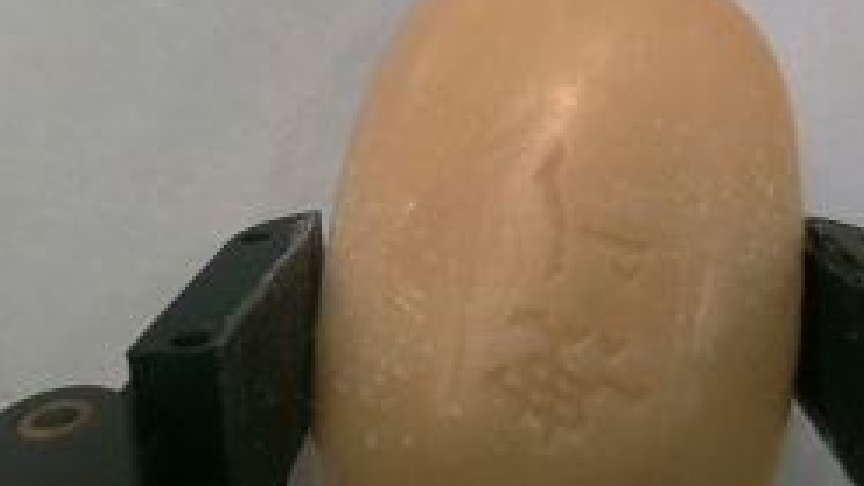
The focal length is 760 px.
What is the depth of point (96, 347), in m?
0.105
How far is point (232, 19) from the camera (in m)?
0.111
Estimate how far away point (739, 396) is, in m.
0.084
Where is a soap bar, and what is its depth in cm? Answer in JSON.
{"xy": [554, 330], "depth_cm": 7.8}
